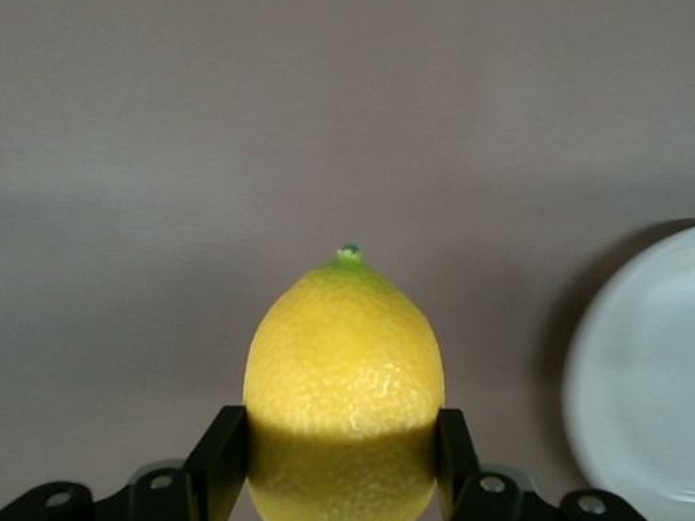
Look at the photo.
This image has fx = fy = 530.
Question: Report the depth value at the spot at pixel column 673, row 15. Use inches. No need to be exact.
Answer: The camera is 11 inches from the spot at pixel column 673, row 15.

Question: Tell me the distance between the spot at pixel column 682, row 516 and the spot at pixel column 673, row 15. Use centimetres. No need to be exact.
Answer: About 30 centimetres apart.

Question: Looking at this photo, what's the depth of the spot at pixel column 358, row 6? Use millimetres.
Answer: 298 millimetres.

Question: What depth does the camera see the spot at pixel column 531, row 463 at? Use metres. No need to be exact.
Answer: 0.33 metres or so.

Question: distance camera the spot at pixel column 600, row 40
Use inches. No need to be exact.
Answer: Looks like 11 inches.

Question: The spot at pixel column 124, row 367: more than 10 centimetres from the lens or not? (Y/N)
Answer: Y

